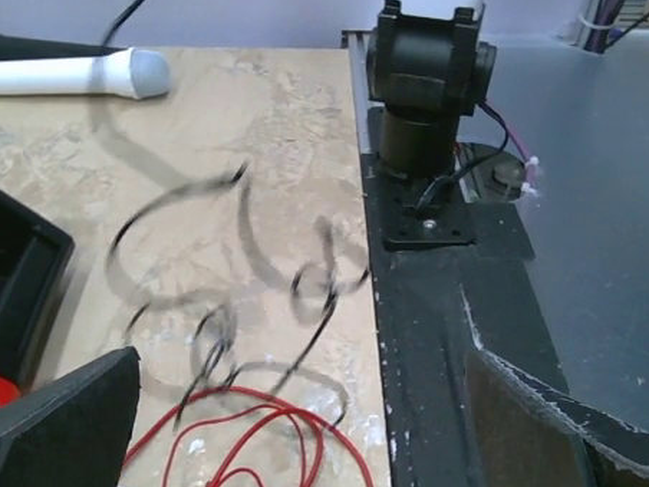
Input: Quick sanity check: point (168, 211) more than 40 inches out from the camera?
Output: No.
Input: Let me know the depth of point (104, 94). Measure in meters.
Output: 0.596
